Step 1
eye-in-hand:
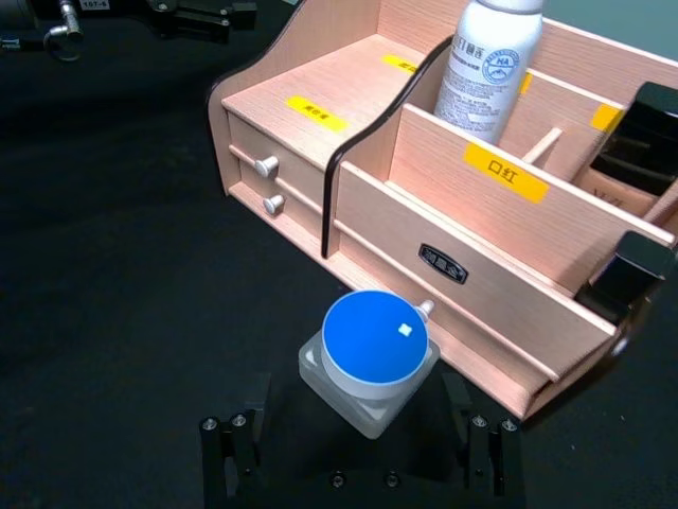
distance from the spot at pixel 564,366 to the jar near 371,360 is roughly 9.6 centimeters
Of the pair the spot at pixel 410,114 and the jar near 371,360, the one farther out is the spot at pixel 410,114.
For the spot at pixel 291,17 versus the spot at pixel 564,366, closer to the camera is the spot at pixel 564,366.
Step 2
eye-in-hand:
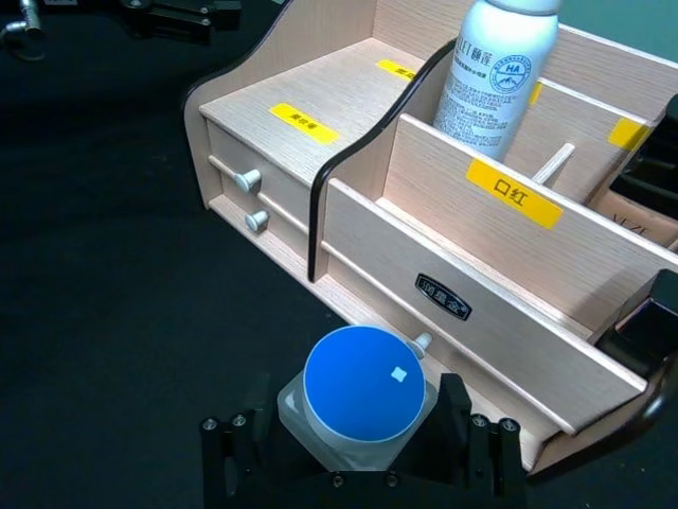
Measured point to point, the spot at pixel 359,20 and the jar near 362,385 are 27.9 centimeters apart.
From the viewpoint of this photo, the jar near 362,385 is 17.9 centimeters away.
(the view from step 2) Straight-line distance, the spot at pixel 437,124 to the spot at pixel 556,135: 6.8 centimeters.
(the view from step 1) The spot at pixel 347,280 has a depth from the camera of 29.2 centimeters.
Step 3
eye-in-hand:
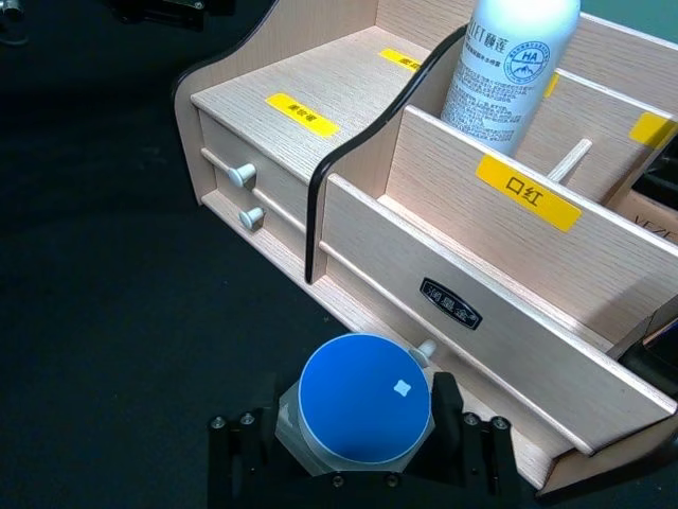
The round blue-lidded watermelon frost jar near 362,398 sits 16.5 centimeters from the camera.
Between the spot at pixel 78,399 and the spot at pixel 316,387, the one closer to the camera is the spot at pixel 316,387.
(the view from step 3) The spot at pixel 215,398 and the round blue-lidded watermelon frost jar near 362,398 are 9.0 centimeters apart.
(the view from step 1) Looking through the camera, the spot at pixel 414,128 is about 25.8 centimeters away.
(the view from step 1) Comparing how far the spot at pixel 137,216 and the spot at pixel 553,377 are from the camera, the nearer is the spot at pixel 553,377.
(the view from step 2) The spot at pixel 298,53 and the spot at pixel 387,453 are 26.2 centimeters apart.
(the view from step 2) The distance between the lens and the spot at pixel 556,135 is 23.4 centimeters.
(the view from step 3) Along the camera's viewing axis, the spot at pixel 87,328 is 23.4 centimeters out.
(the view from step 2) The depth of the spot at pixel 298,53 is 29.6 centimeters.
